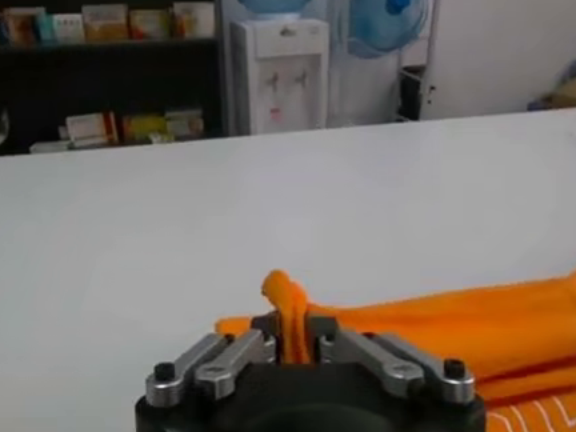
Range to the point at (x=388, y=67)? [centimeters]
197.9
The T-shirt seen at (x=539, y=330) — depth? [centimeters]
26.6
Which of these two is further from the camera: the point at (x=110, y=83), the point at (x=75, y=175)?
point at (x=110, y=83)
